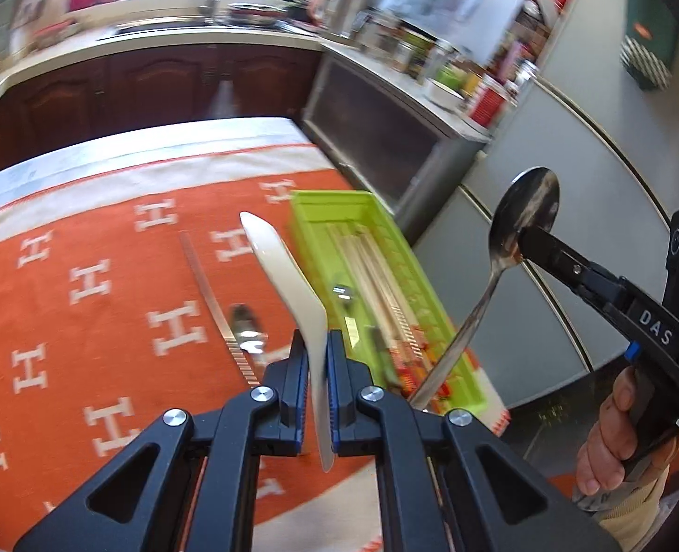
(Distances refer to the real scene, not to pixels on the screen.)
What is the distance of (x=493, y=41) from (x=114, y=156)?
3.539 ft

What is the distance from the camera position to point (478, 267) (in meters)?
0.665

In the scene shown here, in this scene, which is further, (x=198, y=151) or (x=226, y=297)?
(x=198, y=151)

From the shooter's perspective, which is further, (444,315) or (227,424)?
(444,315)

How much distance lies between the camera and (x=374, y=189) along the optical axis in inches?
33.51

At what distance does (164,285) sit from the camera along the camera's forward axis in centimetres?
24.8

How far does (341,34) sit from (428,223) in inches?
33.29

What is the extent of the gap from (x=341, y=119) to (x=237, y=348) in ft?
2.860

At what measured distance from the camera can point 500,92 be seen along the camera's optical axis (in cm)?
54.4

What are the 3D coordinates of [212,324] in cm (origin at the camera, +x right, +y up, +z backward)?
(-11.8, -4.7, -24.7)

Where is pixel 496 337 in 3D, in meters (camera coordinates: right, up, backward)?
(0.411, -0.164, -0.660)

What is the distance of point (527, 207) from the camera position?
132 mm

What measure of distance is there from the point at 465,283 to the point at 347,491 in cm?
62.4

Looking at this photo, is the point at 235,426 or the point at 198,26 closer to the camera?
the point at 235,426

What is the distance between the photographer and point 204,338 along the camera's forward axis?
238mm

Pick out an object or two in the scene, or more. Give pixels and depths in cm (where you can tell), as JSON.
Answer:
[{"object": "white ceramic spoon", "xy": [279, 270], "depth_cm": 10.4}, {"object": "long metal knife", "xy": [209, 294], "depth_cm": 26.3}, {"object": "green tray", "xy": [391, 227], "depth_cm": 35.1}, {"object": "grey fridge", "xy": [582, 245]}, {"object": "cluttered counter", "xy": [443, 82]}, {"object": "small metal spoon", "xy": [245, 323], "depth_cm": 25.1}]

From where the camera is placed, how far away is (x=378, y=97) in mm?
724

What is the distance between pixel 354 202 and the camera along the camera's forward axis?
37.4cm
